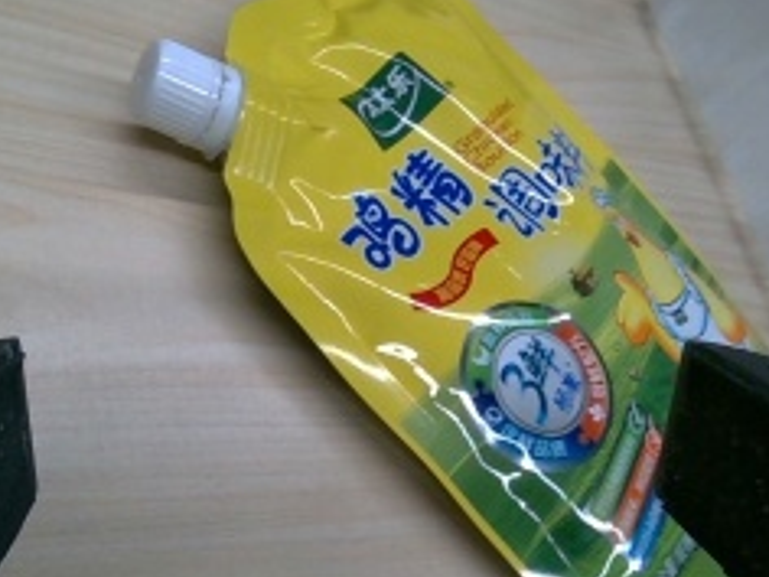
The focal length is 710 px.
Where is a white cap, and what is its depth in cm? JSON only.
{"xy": [187, 86], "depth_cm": 16.2}
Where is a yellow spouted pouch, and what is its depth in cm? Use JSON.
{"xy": [493, 285], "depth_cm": 17.8}
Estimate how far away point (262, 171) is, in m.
0.168
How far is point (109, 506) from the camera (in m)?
0.141
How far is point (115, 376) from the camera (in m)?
0.152
